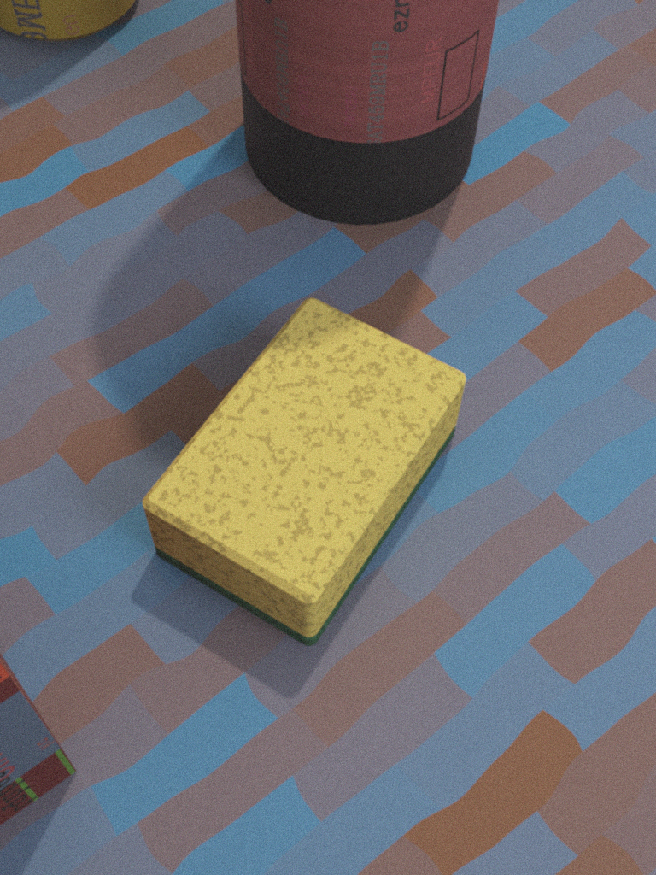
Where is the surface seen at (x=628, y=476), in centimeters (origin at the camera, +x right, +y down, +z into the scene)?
(9.5, 1.2, 34.4)

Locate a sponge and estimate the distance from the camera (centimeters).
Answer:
[305,468], 30.5 centimeters

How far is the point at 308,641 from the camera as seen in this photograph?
1.015 feet

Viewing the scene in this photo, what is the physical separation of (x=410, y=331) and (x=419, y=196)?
5.5 cm

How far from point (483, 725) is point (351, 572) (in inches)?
2.20

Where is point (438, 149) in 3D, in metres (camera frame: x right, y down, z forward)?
(0.038, -0.100, 0.378)

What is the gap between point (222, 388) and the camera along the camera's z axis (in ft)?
1.180

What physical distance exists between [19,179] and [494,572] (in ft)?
0.753

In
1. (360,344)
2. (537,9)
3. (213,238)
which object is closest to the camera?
(360,344)

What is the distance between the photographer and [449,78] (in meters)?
0.352

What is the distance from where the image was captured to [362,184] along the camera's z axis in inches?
14.97

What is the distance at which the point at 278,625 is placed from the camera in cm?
31.3

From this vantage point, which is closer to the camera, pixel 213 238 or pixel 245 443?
pixel 245 443

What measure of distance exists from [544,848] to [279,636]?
0.301 ft

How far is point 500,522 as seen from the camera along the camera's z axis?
33.5cm

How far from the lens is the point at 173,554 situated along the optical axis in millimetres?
317

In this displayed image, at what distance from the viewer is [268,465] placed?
0.305 meters

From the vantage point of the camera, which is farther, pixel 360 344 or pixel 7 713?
pixel 360 344
